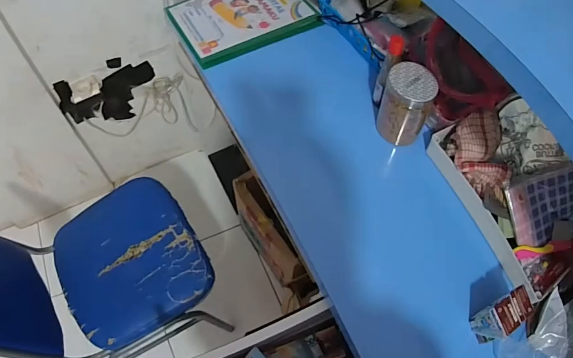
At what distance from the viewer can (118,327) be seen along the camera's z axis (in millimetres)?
846

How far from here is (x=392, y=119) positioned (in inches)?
27.09

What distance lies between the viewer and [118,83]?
1123 mm

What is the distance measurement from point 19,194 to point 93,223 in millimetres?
594

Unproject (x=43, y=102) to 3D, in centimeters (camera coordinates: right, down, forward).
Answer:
(-72.5, -23.7, 102.9)

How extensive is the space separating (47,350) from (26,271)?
0.22 meters

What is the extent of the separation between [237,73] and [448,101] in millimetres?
434

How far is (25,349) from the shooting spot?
66.8 centimetres

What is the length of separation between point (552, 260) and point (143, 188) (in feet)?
3.19

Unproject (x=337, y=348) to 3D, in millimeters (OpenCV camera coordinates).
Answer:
(106, 313, 695)

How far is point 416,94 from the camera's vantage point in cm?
63.0

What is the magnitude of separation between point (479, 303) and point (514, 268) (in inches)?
3.30

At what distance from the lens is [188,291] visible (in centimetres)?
86.9

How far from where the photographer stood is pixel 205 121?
1.32 meters

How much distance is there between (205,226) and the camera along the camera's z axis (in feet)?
4.68

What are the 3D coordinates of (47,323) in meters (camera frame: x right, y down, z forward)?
(-0.549, 0.352, 0.775)

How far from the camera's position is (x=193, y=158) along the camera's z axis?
151.8 centimetres
